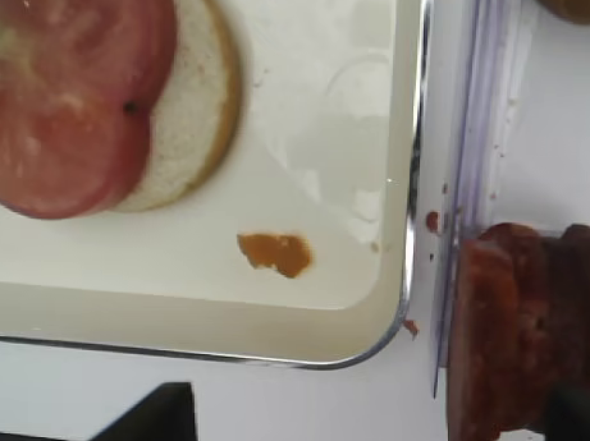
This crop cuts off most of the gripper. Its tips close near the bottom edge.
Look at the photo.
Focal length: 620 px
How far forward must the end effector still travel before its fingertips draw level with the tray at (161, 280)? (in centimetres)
10.8
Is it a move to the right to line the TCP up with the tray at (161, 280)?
No.
